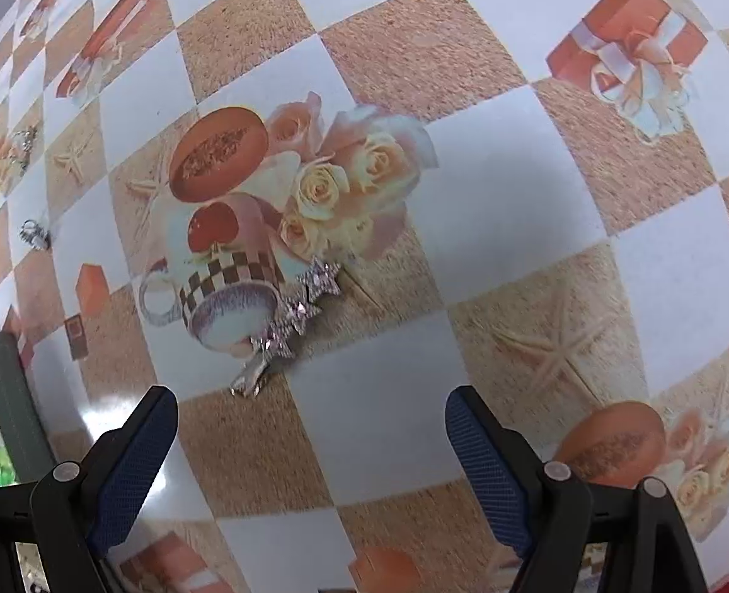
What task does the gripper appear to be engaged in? Possibly picking up a small silvery item
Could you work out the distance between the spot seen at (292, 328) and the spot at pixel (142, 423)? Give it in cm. 7.2 cm
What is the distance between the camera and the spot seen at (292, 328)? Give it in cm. 14.6 cm
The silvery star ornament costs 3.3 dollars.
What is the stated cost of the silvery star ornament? 3.3 dollars
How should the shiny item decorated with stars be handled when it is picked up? Gently, without bending it
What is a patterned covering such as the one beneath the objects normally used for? Protecting and decorating a table
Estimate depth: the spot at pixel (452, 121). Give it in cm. 13.1 cm
